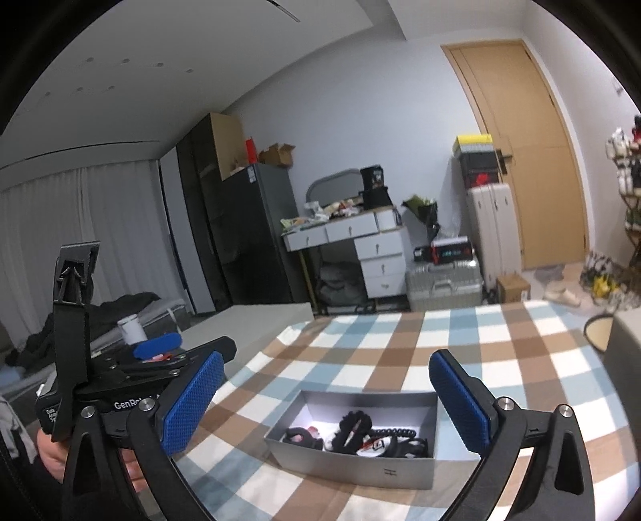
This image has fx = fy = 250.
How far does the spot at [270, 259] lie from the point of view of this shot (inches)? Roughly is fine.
84 inches
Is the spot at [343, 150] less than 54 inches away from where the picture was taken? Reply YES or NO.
NO
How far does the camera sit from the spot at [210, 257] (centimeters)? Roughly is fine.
262 centimeters
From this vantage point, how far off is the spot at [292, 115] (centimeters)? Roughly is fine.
212 centimeters
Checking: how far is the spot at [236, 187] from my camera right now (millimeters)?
2071 millimeters
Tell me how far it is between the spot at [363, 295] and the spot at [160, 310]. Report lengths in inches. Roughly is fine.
62 inches
